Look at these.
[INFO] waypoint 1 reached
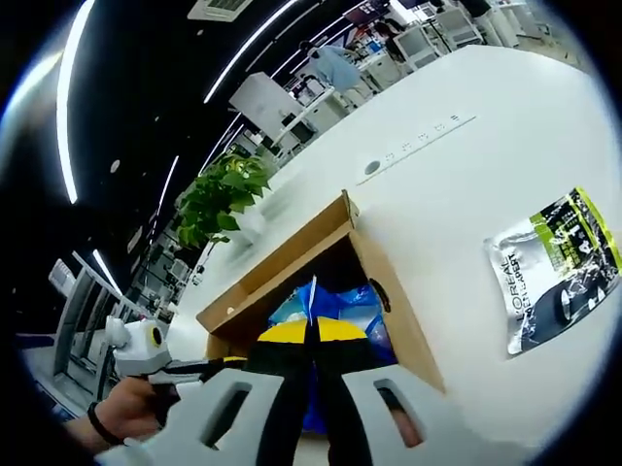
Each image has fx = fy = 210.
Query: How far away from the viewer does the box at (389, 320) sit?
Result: Roughly 4.4 inches from the viewpoint.
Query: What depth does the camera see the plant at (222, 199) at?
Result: The plant at (222, 199) sits about 22.0 inches away.
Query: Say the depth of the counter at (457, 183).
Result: Roughly 8.6 inches from the viewpoint.
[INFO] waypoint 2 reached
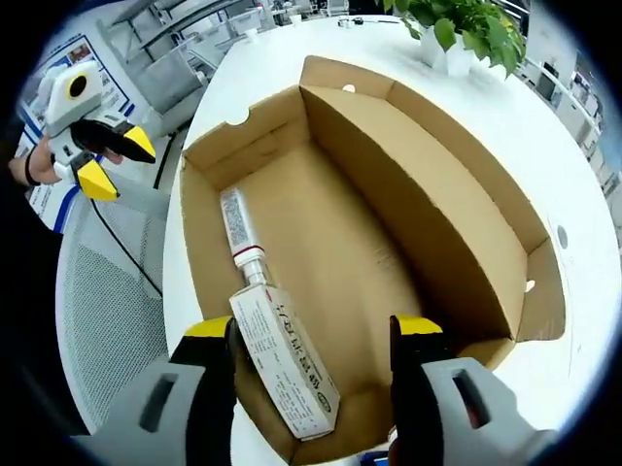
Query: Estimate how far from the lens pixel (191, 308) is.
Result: Depth: 7.9 inches.
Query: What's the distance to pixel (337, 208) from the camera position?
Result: The depth is 8.3 inches.
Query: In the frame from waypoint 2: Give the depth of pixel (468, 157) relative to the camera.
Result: Around 7.0 inches.
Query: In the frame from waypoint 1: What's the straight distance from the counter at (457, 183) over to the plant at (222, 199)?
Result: I'd say 22.5 inches.
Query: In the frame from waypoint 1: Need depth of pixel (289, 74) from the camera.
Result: The depth is 188.6 inches.
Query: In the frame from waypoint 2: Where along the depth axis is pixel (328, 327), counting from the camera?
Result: Its depth is about 6.5 inches.
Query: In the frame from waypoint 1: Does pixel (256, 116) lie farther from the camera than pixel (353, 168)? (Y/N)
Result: Y.
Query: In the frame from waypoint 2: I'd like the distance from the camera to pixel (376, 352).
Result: Estimated at 5.8 inches.
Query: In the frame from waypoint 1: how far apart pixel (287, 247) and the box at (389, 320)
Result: Estimated: 11.0 inches.
